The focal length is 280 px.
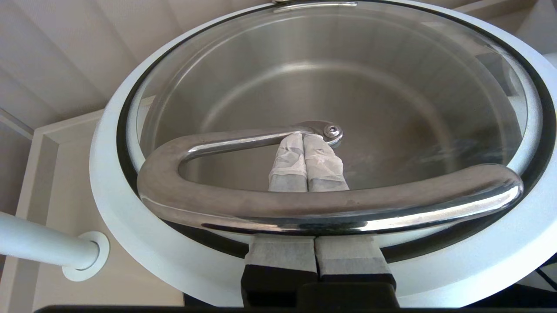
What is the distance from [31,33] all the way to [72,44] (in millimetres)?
39

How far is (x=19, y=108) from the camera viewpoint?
0.41 metres

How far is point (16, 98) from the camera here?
1.286 ft

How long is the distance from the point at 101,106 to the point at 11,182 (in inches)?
6.11

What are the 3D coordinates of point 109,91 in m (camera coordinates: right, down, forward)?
(-0.255, -0.104, 0.421)

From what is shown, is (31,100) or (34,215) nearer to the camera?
(34,215)

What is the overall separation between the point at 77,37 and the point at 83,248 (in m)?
0.26

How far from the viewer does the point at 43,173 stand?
0.39 meters

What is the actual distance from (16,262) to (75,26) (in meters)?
0.28

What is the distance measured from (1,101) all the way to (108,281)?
0.30 meters

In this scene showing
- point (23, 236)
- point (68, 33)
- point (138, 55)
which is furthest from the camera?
point (138, 55)

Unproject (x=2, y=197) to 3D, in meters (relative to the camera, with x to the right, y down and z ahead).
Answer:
(-0.361, 0.048, 0.366)

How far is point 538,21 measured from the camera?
35.1cm

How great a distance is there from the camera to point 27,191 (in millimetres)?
361

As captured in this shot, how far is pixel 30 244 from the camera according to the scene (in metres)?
0.26

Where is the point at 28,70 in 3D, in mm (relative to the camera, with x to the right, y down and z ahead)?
(-328, -118, 366)

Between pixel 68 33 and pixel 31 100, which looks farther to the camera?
pixel 31 100

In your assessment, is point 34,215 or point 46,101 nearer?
point 34,215

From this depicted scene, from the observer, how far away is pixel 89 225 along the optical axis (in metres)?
0.35

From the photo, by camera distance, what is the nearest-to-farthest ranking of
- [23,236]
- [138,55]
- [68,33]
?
[23,236]
[68,33]
[138,55]

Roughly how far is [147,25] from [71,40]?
0.10 m

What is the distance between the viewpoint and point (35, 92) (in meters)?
0.39

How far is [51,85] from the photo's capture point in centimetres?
39.0
